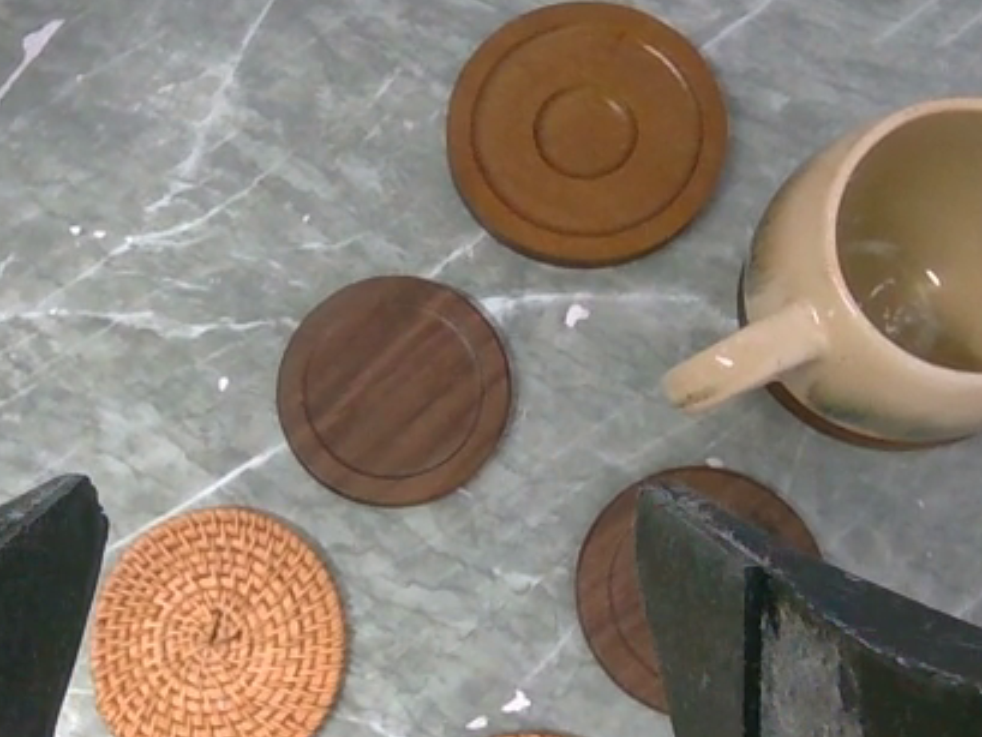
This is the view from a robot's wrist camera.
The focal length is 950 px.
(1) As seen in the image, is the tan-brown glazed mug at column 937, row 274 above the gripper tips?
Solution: yes
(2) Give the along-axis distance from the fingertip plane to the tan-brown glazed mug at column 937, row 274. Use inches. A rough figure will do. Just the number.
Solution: 6
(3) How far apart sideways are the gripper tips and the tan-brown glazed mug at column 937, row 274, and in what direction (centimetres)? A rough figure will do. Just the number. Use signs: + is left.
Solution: -19
